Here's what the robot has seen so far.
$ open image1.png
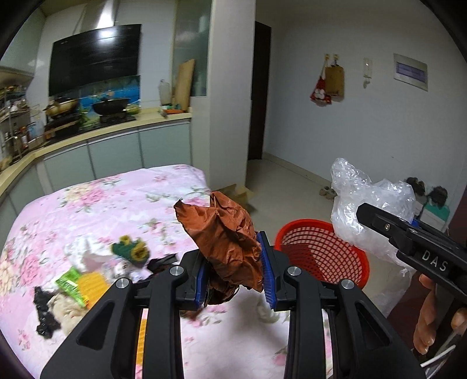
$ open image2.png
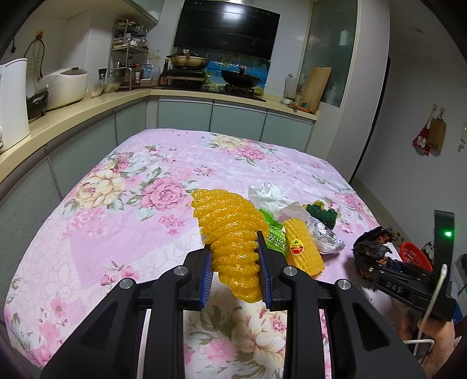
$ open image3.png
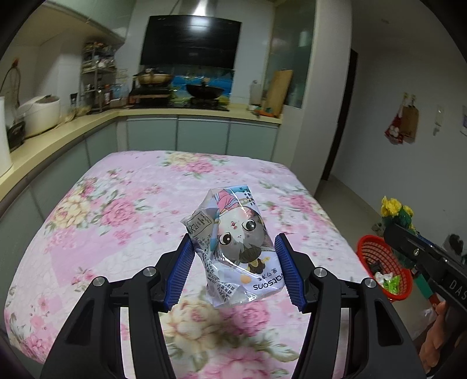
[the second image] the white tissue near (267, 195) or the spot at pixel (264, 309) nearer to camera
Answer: spot at pixel (264, 309)
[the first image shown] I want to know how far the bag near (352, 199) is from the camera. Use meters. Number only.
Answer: 0.132
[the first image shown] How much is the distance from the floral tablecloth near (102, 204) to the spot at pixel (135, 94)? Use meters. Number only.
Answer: 1.426
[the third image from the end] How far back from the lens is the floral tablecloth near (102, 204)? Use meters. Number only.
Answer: 0.356
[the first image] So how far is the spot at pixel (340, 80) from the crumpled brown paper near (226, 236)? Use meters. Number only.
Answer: 2.007
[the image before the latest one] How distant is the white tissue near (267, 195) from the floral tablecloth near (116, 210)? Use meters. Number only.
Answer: 0.231
